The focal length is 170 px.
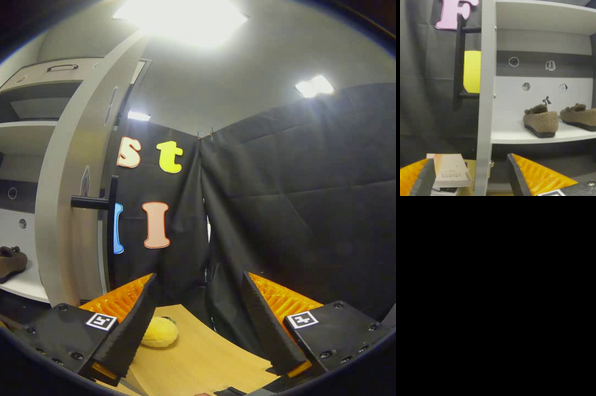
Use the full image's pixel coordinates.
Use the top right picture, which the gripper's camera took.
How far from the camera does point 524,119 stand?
1.927ft

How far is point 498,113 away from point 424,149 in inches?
22.20

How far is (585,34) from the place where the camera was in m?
0.686

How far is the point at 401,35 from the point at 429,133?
2.399 feet

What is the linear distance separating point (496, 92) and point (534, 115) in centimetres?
24.8

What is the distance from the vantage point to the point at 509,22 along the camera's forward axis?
607mm

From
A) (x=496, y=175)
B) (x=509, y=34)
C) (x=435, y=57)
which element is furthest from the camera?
(x=435, y=57)

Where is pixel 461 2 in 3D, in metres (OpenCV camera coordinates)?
(-0.232, -0.766, 0.975)

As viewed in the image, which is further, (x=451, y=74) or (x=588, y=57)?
(x=451, y=74)

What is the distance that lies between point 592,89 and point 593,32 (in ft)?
0.983

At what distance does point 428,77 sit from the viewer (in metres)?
0.880

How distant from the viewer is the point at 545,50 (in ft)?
2.286

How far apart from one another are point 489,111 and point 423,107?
0.815m

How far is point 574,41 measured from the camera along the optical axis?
69.7cm

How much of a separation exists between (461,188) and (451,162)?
164 mm

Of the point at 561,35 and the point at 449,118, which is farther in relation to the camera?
the point at 449,118

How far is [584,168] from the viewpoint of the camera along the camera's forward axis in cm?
49.0

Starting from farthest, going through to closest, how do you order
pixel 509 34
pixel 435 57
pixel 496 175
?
pixel 435 57
pixel 509 34
pixel 496 175

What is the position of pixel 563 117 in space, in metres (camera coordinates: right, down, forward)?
(0.259, 0.092, 0.611)

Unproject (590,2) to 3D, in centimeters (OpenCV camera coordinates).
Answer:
(47.0, -47.4, 57.6)

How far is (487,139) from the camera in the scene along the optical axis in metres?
0.181

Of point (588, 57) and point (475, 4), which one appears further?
point (475, 4)

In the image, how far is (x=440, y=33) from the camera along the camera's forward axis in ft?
2.989
